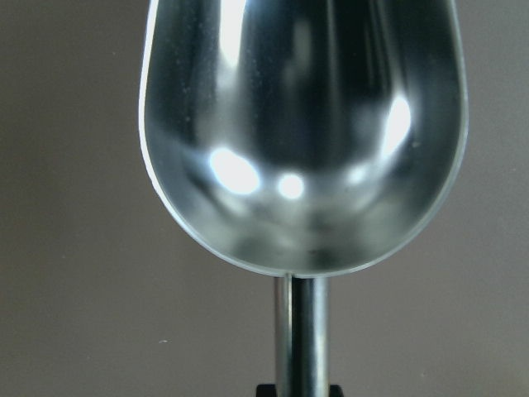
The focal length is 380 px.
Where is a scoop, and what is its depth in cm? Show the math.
Pixel: (303, 123)
Edge pixels: (160, 198), (444, 198)
Apparent span = 444 - 160 = 284 px
True span ≈ 9.9 cm
Distance = focal length · true span / apparent span = 380 · 9.9 / 284 = 13.2 cm
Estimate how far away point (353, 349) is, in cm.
27.8
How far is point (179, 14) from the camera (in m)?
0.129
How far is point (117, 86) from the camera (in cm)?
24.4
